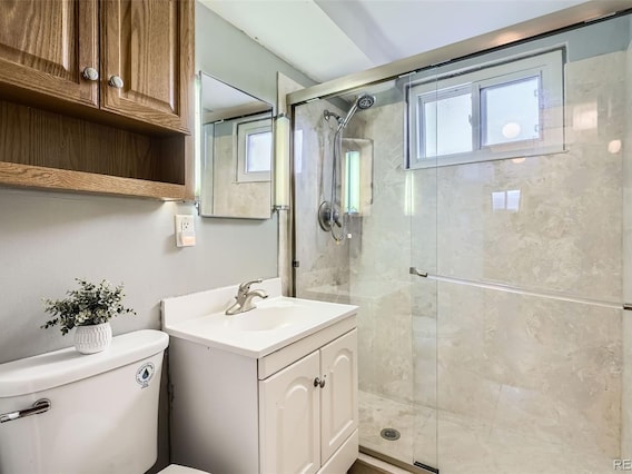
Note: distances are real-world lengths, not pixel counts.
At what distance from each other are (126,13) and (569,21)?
1.59m

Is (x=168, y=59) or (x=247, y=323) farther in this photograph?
(x=247, y=323)

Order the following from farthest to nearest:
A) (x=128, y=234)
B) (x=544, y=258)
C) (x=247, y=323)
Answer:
(x=544, y=258)
(x=247, y=323)
(x=128, y=234)

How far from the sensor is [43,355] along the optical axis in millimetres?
1017

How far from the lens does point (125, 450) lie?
3.42 feet

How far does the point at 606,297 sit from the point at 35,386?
7.77ft

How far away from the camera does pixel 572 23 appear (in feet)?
4.02

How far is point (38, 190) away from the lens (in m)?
1.02

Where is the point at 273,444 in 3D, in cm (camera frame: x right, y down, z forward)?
(-14, 68, 109)

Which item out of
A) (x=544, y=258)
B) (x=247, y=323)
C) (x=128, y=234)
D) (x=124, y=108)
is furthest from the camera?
(x=544, y=258)

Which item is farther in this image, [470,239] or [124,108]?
[470,239]

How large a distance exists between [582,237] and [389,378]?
4.76ft

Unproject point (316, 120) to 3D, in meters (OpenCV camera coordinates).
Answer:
(0.01, -0.76, 2.13)

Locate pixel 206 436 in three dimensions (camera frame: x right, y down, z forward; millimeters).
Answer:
(-393, 721, 1201)

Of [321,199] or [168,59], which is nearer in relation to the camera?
[168,59]

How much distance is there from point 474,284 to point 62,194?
2121mm

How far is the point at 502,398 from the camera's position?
76.6 inches

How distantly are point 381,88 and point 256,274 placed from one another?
1289mm

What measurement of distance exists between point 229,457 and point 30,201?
1031mm

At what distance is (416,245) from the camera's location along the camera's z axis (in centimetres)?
212

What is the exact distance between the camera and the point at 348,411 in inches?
60.1

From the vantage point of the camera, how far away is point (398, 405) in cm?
214

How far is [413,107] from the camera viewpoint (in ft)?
6.67
